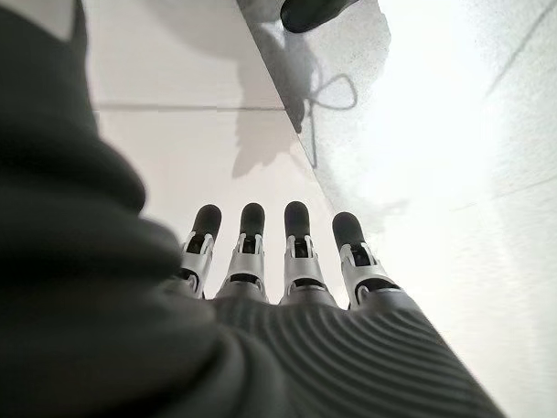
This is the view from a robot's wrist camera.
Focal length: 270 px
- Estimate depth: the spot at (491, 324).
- Its depth is about 0.536 m.
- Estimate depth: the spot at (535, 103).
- Its depth is about 0.435 m.
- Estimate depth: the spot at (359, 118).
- Its depth is about 0.490 m.
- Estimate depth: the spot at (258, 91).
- Its depth is about 0.412 m.
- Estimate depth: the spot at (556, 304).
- Its depth is about 0.502 m.
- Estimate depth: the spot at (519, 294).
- Its depth is about 0.511 m.
